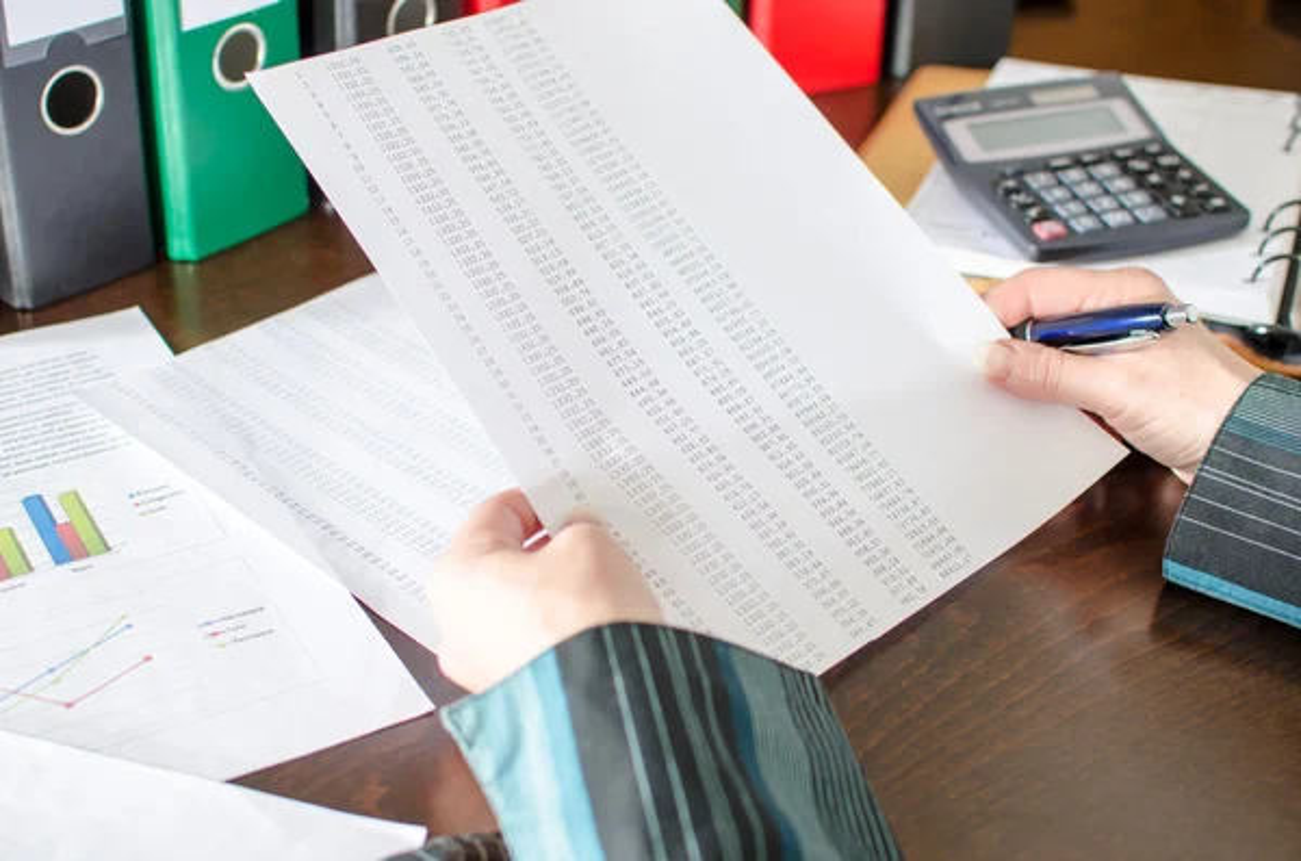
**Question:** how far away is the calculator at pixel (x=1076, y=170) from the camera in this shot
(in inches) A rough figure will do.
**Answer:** 44

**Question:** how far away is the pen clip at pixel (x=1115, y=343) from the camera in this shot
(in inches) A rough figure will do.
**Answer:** 38

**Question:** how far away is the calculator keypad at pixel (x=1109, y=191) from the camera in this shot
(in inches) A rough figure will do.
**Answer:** 44

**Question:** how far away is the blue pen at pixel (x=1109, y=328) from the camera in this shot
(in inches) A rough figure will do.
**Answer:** 38

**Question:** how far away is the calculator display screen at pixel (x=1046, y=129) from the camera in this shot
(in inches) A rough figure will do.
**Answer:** 46

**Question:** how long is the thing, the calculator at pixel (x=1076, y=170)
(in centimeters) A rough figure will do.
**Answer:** 17

